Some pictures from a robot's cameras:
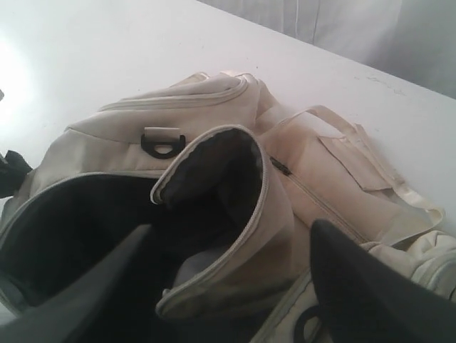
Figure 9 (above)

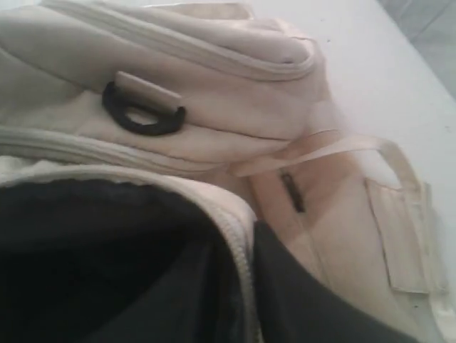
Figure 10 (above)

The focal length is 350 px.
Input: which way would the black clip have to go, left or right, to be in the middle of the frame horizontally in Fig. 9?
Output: right
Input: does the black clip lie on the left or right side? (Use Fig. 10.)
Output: left
